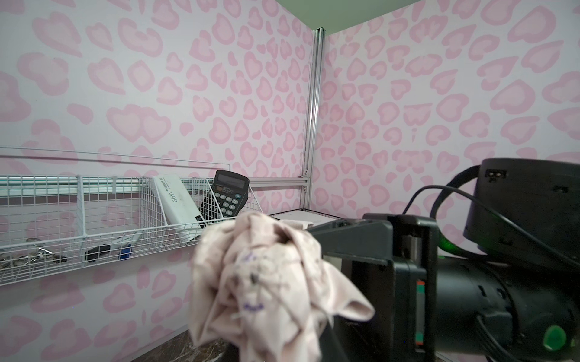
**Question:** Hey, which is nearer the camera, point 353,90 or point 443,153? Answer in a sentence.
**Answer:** The closer one is point 443,153.

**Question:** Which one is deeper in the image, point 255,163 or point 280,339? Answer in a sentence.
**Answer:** That would be point 255,163.

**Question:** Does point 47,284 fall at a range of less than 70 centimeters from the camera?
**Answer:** yes

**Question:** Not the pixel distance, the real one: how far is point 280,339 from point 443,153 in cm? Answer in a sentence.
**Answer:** I'd say 72.0 centimeters.

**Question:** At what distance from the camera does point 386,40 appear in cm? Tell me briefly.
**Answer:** 69.1 centimeters.

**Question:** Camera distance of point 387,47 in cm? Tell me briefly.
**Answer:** Looks like 68.9 centimeters.

